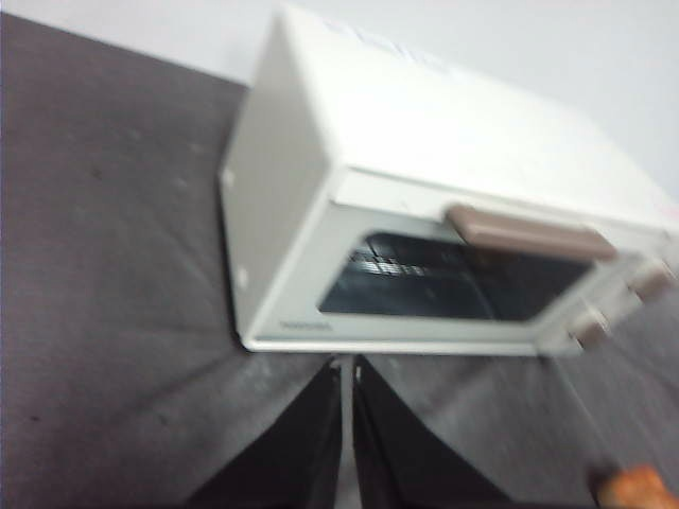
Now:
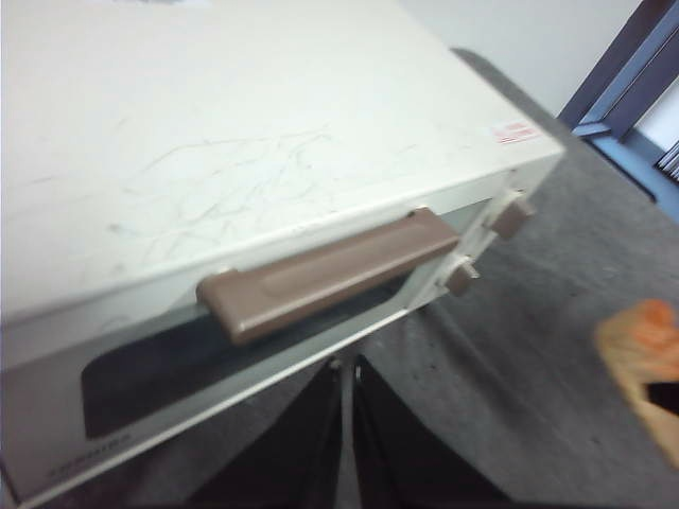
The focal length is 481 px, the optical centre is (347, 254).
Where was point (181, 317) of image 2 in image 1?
[424, 230]
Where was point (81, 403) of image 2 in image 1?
[341, 267]
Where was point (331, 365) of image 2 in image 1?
on the gripper
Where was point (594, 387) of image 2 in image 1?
out of view
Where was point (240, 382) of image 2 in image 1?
[404, 332]
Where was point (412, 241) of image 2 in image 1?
[585, 241]
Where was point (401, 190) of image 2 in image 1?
[584, 207]
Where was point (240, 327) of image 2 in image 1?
[475, 230]
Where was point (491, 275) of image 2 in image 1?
[613, 365]
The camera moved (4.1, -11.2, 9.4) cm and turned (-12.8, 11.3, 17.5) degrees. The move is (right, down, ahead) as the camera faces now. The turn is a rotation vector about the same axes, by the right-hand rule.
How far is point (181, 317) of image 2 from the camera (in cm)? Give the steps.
Same point in image 1: (424, 230)
Lens distortion: small
With the camera's turn undone = (424, 230) rotated by (12.8, -11.3, -17.5) degrees = (303, 113)
Parallax in y = 113 - 317 = -204 px
Pixels from centre = 113 - 254 = -141 px
Depth = (focal length × move down - pixels from centre × move ahead) / parallax = (481 × (-11.2) - (-141) × 9.4) / (-204) = (-5387.2 - (-1325.4)) / (-204) = -4061.8 / (-204) = 19.9 cm
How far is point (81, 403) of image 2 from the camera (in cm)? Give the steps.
Same point in image 1: (341, 267)
Lens distortion: small
With the camera's turn undone = (341, 267) rotated by (12.8, -11.3, -17.5) degrees = (232, 175)
Parallax in y = 175 - 403 = -228 px
Pixels from centre = 175 - 254 = -79 px
Depth = (focal length × move down - pixels from centre × move ahead) / parallax = (481 × (-11.2) - (-79) × 9.4) / (-228) = (-5387.2 - (-742.6)) / (-228) = -4644.6 / (-228) = 20.4 cm
